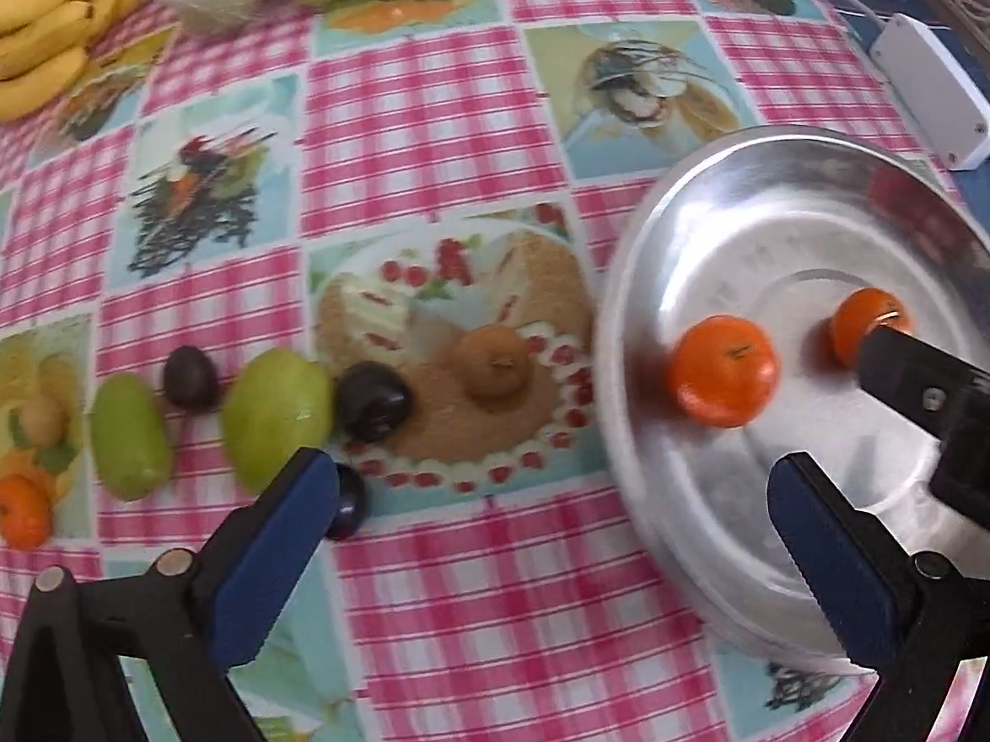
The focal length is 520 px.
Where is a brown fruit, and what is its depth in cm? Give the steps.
Position in the image: (490, 359)
Opposite edges: (480, 327), (504, 400)
Apparent span = √((504 − 480)² + (400 − 327)²) = 77 px
Actual span ≈ 2.6 cm
Depth = focal length × actual span ÷ apparent span = 520 × 2.6 ÷ 77 = 17.6 cm
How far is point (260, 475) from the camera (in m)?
0.145
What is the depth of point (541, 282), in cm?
20.6
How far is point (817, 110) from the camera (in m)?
0.264
